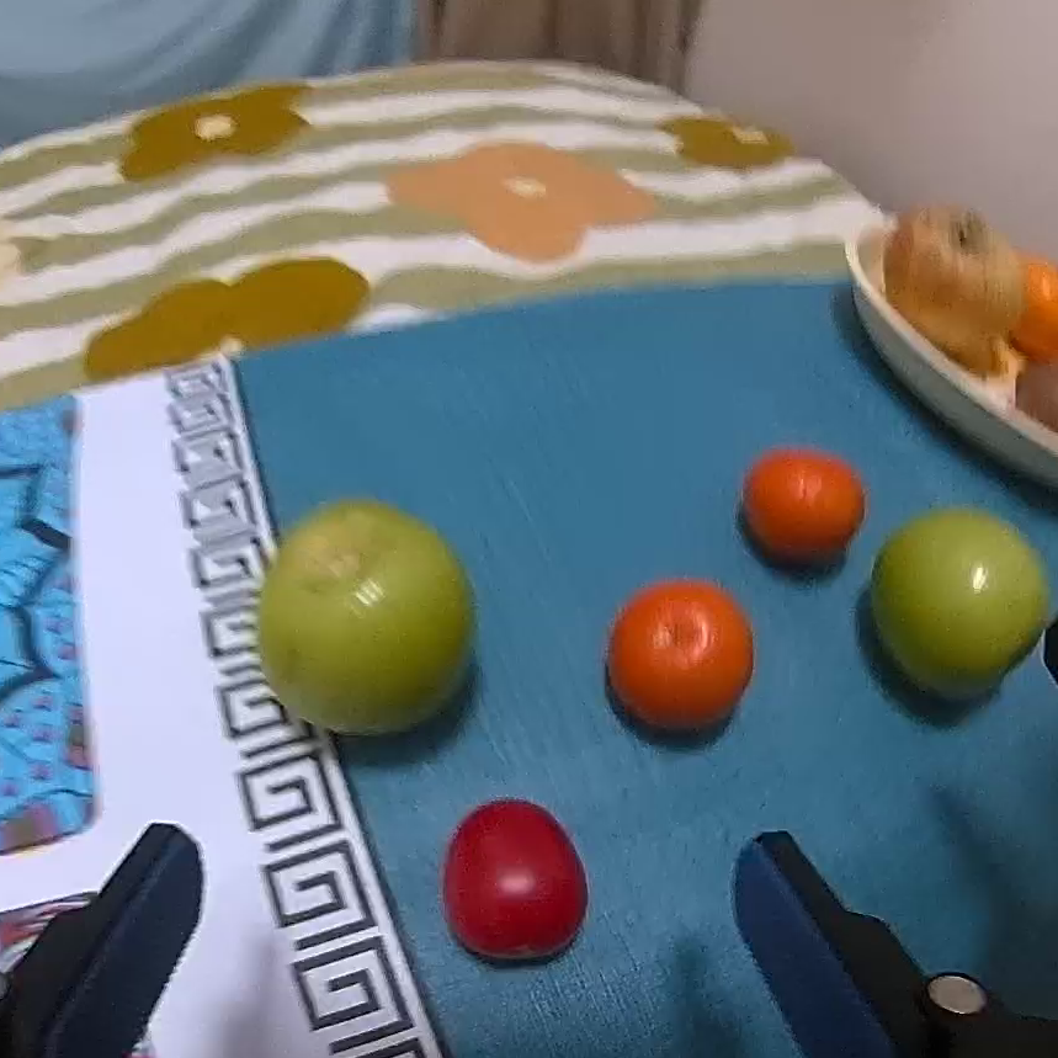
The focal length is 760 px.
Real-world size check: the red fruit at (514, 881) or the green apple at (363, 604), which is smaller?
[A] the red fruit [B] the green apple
A

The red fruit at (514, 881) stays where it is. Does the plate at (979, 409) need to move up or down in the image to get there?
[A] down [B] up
A

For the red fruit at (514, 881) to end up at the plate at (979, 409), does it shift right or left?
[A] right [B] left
A

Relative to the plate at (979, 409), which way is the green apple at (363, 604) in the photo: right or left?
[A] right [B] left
B

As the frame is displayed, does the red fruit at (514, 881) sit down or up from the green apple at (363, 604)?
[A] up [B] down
B

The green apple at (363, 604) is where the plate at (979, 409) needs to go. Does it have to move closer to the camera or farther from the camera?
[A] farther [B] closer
B

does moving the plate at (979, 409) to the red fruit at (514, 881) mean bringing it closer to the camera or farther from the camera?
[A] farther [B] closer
B

